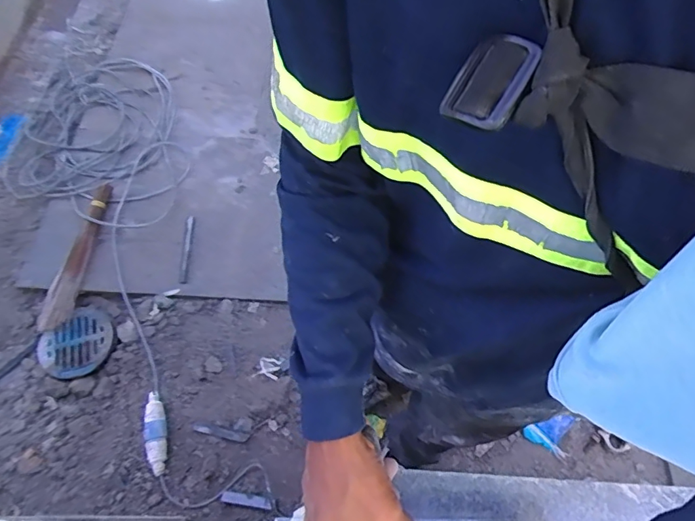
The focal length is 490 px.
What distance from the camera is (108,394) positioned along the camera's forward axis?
1.253 meters

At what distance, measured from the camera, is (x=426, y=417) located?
0.755m

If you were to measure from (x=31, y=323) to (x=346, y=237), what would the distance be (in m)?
1.275

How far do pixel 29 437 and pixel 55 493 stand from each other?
154mm

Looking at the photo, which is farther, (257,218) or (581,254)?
(257,218)

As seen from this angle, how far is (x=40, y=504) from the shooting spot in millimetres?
1151

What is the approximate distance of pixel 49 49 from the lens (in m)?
1.704

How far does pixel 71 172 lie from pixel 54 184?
58 millimetres

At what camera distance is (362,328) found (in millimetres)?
394

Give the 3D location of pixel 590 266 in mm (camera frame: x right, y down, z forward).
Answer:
(136, 3, 267)

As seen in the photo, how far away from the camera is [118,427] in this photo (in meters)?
1.209

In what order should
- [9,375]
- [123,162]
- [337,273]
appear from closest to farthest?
1. [337,273]
2. [9,375]
3. [123,162]

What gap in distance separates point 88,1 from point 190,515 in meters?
1.737

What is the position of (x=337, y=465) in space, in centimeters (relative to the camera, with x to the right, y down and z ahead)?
(-0.8, 15.8, 37.7)

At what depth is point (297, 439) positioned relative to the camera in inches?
48.68

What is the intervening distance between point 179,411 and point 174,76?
108.9 centimetres

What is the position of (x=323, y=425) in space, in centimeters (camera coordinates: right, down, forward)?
(-1.8, 12.8, 37.7)

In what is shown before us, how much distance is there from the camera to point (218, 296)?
1357mm

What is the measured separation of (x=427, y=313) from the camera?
1.341ft

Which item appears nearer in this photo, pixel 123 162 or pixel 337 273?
pixel 337 273

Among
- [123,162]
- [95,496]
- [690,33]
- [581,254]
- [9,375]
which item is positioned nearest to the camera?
[690,33]

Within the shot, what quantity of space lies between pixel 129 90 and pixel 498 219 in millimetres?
1685

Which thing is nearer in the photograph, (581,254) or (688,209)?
(688,209)
